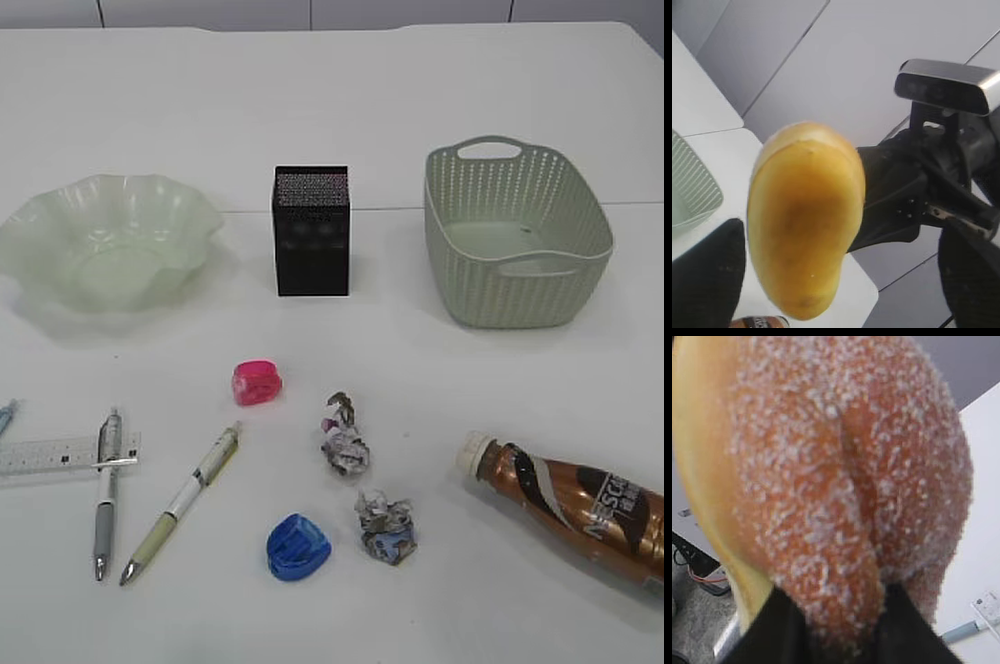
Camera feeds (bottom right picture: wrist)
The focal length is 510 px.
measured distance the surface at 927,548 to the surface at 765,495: 4cm.
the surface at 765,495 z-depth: 10cm.
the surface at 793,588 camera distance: 10cm.
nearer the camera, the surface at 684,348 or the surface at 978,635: The surface at 684,348.
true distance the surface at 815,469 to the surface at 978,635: 53cm.
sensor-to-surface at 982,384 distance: 163cm.
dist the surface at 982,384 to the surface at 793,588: 165cm.
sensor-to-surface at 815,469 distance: 9cm.
